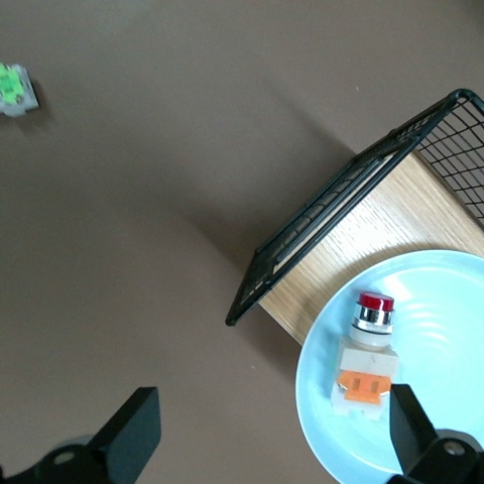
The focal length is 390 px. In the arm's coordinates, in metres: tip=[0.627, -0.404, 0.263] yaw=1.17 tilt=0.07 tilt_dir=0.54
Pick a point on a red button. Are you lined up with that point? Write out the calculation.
Red button: pixel (375, 301)
Spot straight below the gripper: (278, 315)
Gap right in the image: about 0.062 m
Gap up in the image: about 0.014 m
Image right, in the arm's axes = (cos(yaw), sin(yaw)) = (cos(1.17), sin(1.17)) = (0.390, 0.921)
Image up, in the arm's axes = (-sin(yaw), cos(yaw)) = (-0.921, 0.390)
Move = gap right * image right + gap up * image up = 0.062 * (0.390, 0.921) + 0.014 * (-0.921, 0.390) = (0.011, 0.063) m
New position = tip + move = (0.627, -0.404) + (0.011, 0.063) = (0.638, -0.341) m
Length of the move = sqrt(0.011^2 + 0.063^2) = 0.064 m
Lined up (within 0.02 m)? 0.064 >= 0.02, so no
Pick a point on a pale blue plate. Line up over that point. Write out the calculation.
Pale blue plate: pixel (474, 340)
Spot straight below the gripper: (278, 315)
Gap right in the image: about 0.140 m
Gap up in the image: about -0.022 m
Image right, in the arm's axes = (cos(yaw), sin(yaw)) = (cos(1.17), sin(1.17)) = (0.390, 0.921)
Image up, in the arm's axes = (-sin(yaw), cos(yaw)) = (-0.921, 0.390)
Move = gap right * image right + gap up * image up = 0.140 * (0.390, 0.921) + (-0.022) * (-0.921, 0.390) = (0.075, 0.120) m
New position = tip + move = (0.627, -0.404) + (0.075, 0.120) = (0.702, -0.284) m
Length of the move = sqrt(0.075^2 + 0.120^2) = 0.142 m
Already lined up (within 0.02 m)? 0.142 >= 0.02, so no
